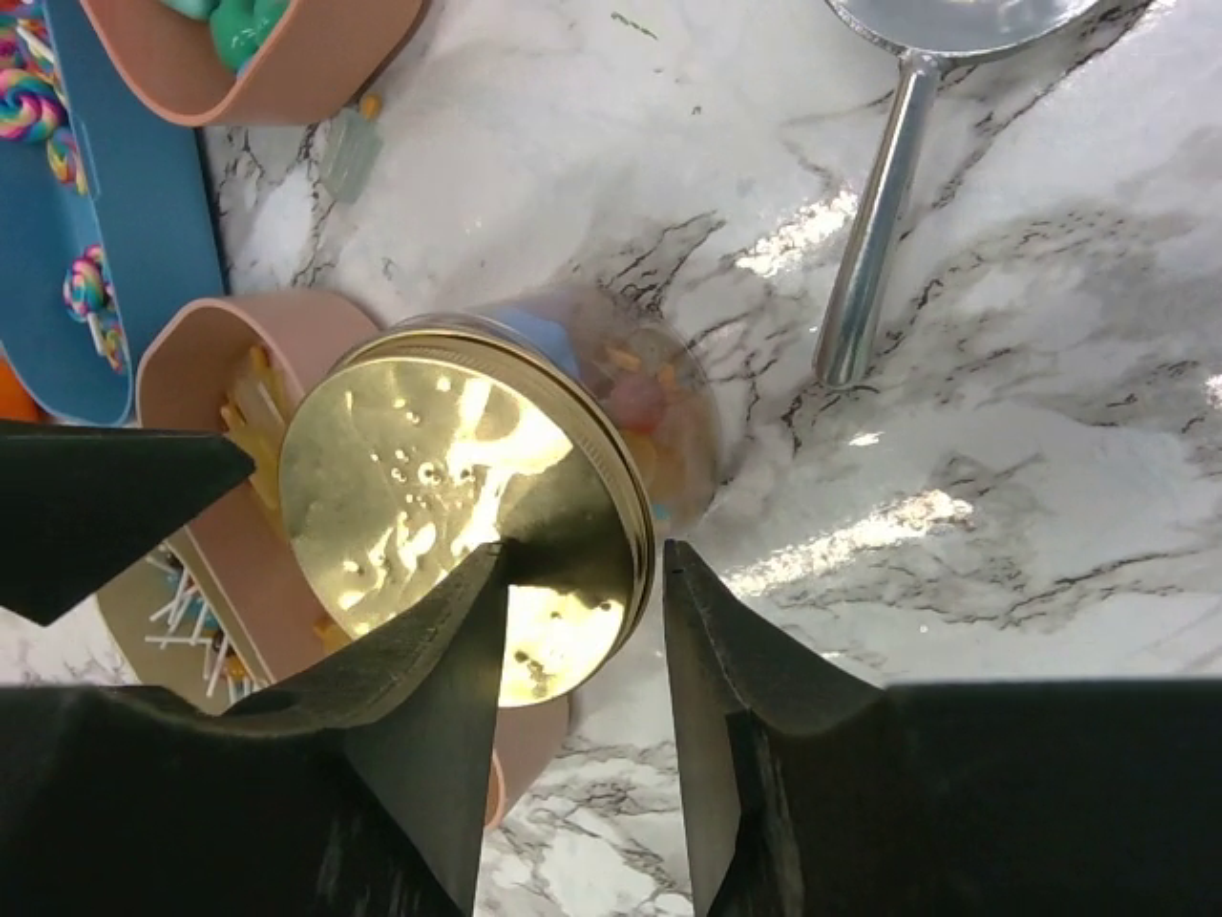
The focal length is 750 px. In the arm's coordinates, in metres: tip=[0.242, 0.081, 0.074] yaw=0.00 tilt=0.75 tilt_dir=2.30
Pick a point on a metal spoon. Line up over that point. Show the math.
Metal spoon: pixel (898, 153)
Going straight down, the gripper lands at: (585, 561)
Error right in the image ≈ 0.044 m
Error up in the image ≈ 0.075 m
Image right, in the arm's axes = (cos(yaw), sin(yaw)) = (cos(0.00), sin(0.00)) = (1.000, 0.000)
Image up, in the arm's axes = (-sin(yaw), cos(yaw)) = (0.000, 1.000)
Move = error right × image right + error up × image up = 0.044 × (1.000, 0.000) + 0.075 × (0.000, 1.000) = (0.044, 0.075) m
Target = tip + move = (0.242, 0.081) + (0.044, 0.075) = (0.286, 0.156) m
Length of the move = √(0.044² + 0.075²) = 0.087 m
Lined up already (within 0.02 m)? 0.087 ≥ 0.02, so no
